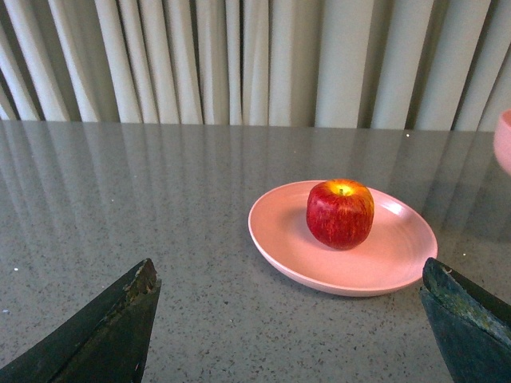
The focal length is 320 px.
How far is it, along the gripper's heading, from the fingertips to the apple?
Approximately 175 mm
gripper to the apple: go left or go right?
Right
